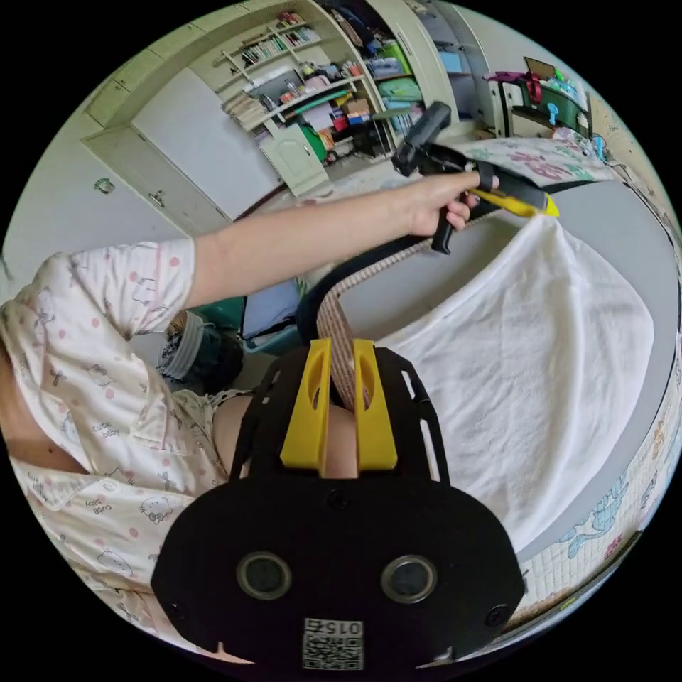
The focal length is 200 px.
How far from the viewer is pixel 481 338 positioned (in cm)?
19.7

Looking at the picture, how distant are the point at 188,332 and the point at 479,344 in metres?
1.18

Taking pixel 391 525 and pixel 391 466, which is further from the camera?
pixel 391 466

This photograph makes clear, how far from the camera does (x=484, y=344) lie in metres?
0.19

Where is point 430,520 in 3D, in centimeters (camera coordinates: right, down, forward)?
(2.3, 4.5, 3.8)

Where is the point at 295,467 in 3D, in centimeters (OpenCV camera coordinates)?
(-1.5, 3.9, 6.0)

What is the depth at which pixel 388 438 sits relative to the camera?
6.7cm

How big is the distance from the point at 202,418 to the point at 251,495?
1.362 ft

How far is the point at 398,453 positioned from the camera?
62 mm

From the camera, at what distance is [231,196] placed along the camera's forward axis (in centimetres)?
257.7

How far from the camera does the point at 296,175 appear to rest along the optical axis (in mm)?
2320

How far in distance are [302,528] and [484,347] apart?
0.23 metres

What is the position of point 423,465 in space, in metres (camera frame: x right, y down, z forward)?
(0.027, 0.039, 0.057)

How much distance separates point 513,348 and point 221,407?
1.615 feet

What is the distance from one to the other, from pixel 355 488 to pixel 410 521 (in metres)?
0.02

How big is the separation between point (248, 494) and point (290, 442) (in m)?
0.02

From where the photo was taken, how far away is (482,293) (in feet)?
0.69

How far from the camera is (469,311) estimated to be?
0.21m

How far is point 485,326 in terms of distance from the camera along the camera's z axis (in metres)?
0.20
